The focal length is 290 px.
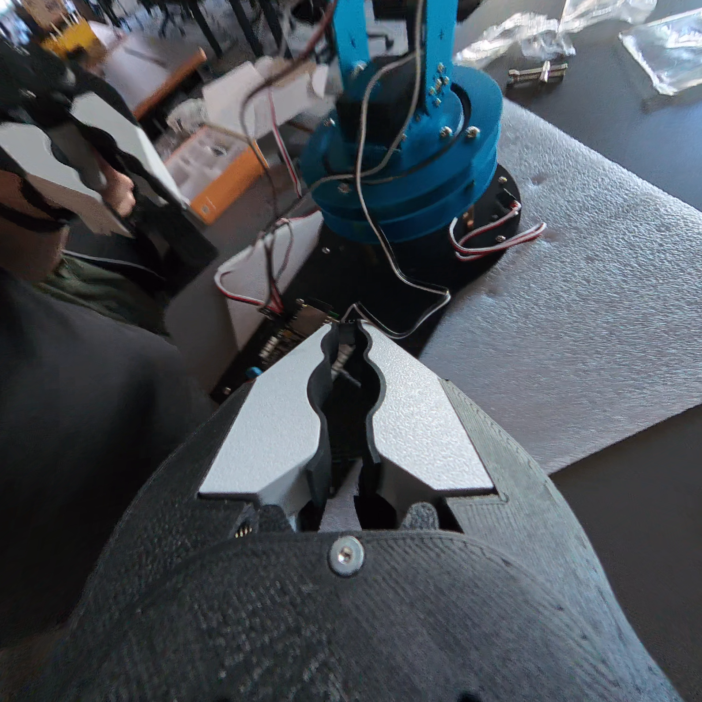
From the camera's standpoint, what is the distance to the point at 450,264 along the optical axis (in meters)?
0.21

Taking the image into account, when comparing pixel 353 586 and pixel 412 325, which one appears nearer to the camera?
pixel 353 586

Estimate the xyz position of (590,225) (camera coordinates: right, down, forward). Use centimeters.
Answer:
(15.9, -8.3, 19.5)

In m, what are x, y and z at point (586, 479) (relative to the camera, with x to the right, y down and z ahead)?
(0.118, 0.065, 0.148)

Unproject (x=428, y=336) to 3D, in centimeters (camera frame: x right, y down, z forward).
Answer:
(5.1, -0.9, 19.4)

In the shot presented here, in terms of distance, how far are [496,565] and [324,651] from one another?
0.03m

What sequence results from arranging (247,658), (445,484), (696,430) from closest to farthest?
(247,658)
(445,484)
(696,430)

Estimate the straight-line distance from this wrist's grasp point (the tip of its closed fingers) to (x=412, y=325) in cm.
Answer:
6.5

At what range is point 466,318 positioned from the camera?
0.646ft

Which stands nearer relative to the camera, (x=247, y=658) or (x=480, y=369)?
(x=247, y=658)

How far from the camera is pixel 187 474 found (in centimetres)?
6.8

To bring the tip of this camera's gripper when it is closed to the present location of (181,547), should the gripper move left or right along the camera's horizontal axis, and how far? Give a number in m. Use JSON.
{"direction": "left", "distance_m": 0.030}

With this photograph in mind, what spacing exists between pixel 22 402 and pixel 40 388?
16 millimetres

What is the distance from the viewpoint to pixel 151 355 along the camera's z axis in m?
0.36

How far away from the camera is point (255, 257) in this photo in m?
0.29

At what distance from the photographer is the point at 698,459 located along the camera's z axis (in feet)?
0.45

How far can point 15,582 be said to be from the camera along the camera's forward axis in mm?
220

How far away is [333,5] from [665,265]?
0.22 meters

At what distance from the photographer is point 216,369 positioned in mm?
255

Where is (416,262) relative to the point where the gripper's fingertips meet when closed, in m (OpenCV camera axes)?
(0.050, -0.053, 0.066)

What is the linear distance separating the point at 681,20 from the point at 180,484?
18.06 inches

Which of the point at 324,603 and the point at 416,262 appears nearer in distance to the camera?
the point at 324,603

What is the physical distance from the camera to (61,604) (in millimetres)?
253

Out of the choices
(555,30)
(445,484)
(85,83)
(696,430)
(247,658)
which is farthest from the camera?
(555,30)

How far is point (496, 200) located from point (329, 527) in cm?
25.0

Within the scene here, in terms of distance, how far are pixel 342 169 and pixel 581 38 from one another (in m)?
0.29

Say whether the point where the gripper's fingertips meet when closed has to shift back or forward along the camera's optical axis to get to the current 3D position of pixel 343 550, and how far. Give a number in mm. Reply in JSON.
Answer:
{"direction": "back", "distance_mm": 101}
